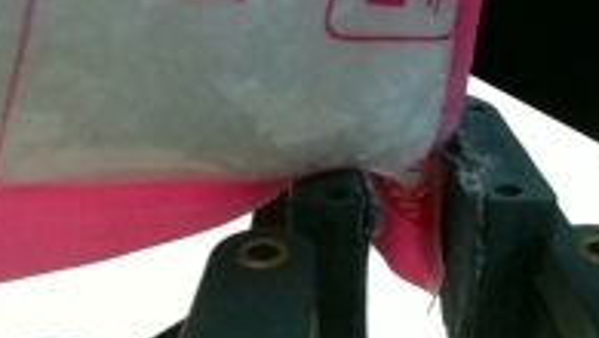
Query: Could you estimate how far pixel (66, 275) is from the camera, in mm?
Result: 192 mm
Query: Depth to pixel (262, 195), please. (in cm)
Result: 8.8 cm
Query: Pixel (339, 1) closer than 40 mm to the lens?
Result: no
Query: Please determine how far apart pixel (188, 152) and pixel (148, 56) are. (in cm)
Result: 1.4 cm
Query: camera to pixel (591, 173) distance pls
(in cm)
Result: 30.9 cm
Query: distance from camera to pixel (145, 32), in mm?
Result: 69 mm
